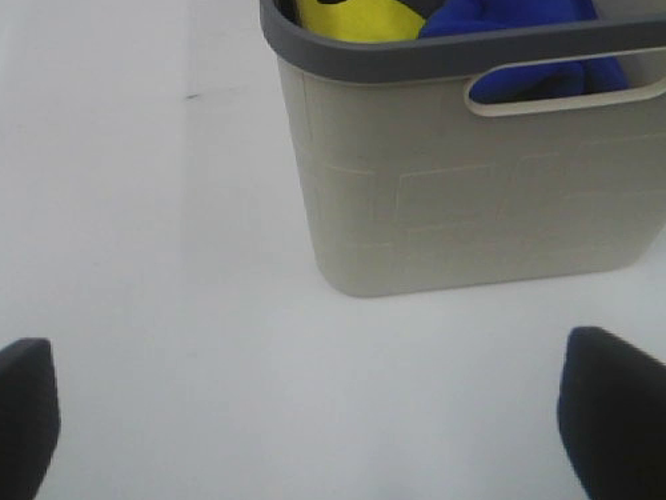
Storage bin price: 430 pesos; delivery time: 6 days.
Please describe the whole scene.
A beige plastic bin with a dark grey rim and a handle slot stands on a plain white surface. Yellow and blue items that look like fabric are inside it. Two dark gripper fingers show at the lower left and right edges.

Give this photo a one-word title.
Bin

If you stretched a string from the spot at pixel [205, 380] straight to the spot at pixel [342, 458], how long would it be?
The distance of the spot at pixel [205, 380] from the spot at pixel [342, 458] is about 9.4 centimetres.

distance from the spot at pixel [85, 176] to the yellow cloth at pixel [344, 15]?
A straight line from the spot at pixel [85, 176] to the yellow cloth at pixel [344, 15] would be 23.6 centimetres long.

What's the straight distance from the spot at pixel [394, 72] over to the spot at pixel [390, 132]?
The estimated distance from the spot at pixel [390, 132] to the spot at pixel [394, 72] is 3.9 centimetres.

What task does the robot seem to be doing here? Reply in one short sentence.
It seems to be handling cloth items kept in a bin.

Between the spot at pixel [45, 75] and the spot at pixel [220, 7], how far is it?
Measured in 3D, the distance from the spot at pixel [220, 7] to the spot at pixel [45, 75] is 17.9 centimetres.

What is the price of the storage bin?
430 pesos

